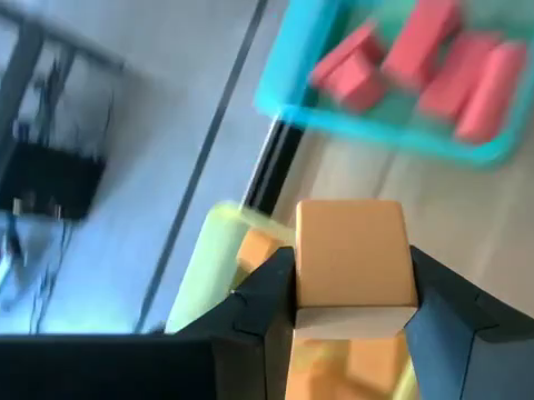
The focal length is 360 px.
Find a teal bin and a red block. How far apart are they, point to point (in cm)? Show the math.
Teal bin: pixel (320, 21), depth ≈ 30.5 cm
Red block: pixel (486, 110), depth ≈ 22.6 cm
Offset in the image plane ≈ 14.1 cm
Depth offset = 30.5 − 22.6 = 7.9 cm
Total distance = √(offset in the image plane² + depth offset²) = √(14.1² + 7.9²) = 16.2 cm
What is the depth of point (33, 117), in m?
2.626
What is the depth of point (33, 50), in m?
2.389
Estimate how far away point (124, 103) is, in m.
2.498
